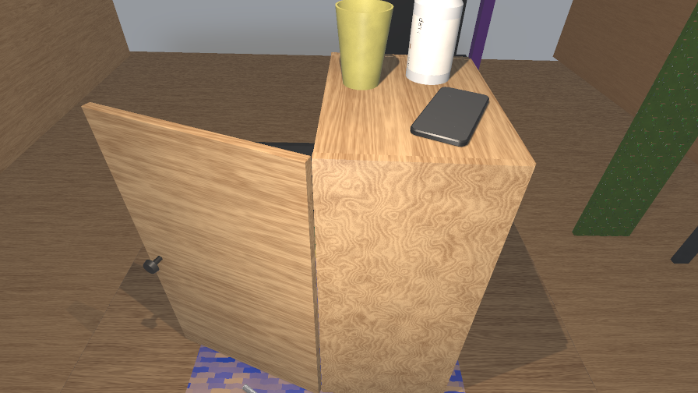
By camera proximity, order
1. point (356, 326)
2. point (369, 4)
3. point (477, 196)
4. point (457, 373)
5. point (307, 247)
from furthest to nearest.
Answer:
1. point (457, 373)
2. point (356, 326)
3. point (369, 4)
4. point (307, 247)
5. point (477, 196)

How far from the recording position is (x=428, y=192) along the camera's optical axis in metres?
0.45

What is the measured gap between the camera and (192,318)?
0.79 m

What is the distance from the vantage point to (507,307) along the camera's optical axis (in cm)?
95.9

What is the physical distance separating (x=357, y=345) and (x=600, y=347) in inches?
70.86

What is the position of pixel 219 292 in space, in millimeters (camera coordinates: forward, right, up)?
(679, -230, -171)

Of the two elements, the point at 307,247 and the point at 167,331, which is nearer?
the point at 307,247

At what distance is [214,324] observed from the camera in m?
0.77

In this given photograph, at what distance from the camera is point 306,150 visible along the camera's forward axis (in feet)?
4.06

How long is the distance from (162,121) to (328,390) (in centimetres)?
60.6

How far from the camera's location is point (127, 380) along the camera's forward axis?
0.80 metres

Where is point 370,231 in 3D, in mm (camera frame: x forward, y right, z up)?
(494, 28, -46)

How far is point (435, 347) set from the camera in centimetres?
66.6

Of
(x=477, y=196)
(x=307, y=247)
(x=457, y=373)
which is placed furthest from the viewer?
(x=457, y=373)

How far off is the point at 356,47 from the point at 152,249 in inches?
19.30

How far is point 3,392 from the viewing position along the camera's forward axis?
5.444ft

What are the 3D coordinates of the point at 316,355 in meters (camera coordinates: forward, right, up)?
(0.685, -0.058, -0.285)

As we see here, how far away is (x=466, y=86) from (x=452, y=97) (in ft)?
0.23

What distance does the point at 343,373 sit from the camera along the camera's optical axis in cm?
73.4

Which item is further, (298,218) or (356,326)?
(356,326)

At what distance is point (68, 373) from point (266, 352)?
1.55 metres

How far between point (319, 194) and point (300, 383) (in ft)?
1.66

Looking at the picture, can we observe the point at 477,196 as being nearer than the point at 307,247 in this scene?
Yes
